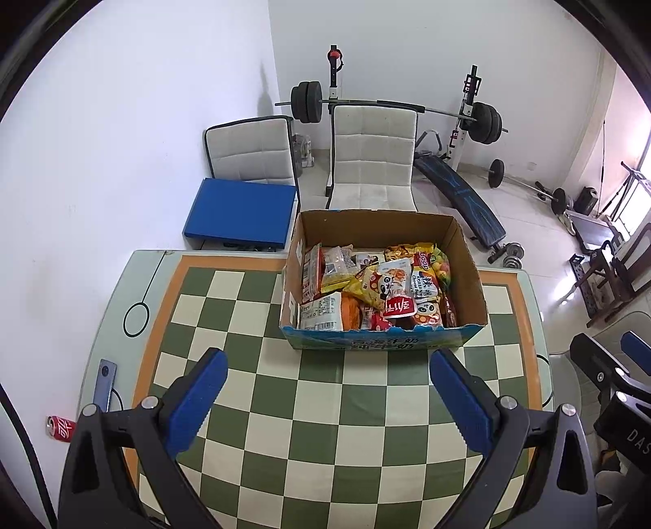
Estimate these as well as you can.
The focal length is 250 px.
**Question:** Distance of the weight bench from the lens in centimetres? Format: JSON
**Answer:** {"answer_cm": 148.9}

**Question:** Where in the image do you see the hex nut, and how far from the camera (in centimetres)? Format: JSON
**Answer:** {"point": null, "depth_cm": null}

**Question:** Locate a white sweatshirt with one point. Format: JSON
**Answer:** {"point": null}

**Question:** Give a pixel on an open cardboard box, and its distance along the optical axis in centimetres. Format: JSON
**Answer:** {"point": [468, 261], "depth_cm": 41.0}

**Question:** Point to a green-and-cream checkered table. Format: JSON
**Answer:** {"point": [326, 407]}

